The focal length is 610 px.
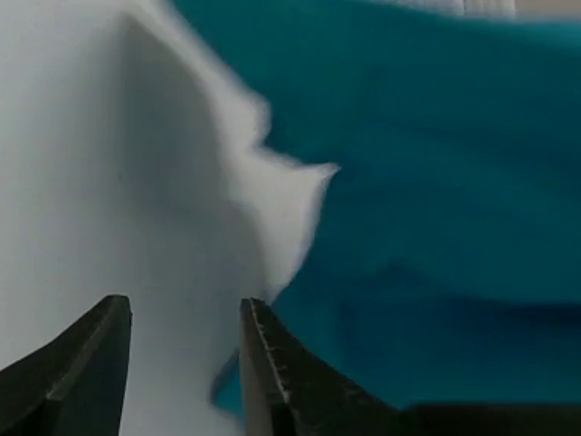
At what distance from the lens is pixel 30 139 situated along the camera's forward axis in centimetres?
29.2

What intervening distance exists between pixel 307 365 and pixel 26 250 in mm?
227

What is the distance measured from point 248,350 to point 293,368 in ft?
0.062

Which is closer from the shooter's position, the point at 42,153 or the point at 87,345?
the point at 87,345

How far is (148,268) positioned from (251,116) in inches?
6.61

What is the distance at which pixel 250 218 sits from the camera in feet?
1.482

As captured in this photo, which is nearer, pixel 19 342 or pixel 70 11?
pixel 19 342

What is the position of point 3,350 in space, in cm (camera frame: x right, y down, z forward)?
(-13.3, 6.2, 26.5)

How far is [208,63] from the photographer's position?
430 mm

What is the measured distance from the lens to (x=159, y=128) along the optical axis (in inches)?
14.85

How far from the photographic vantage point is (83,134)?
1.062 feet

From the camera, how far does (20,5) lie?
29.7 cm

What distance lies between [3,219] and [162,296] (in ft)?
0.379

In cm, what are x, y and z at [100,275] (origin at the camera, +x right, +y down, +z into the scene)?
(-10.4, 3.1, 32.1)

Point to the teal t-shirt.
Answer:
(493, 176)

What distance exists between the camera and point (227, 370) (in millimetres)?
406

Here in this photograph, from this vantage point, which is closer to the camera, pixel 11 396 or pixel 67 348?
pixel 11 396

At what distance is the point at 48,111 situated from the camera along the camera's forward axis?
0.304 metres
